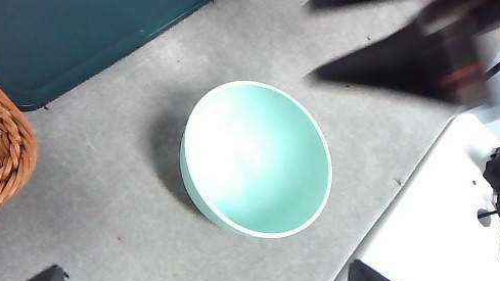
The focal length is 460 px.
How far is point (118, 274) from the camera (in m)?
0.325
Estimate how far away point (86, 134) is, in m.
0.347
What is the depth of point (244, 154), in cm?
39.8
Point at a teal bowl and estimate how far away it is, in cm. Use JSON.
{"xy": [256, 164], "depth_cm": 40.0}
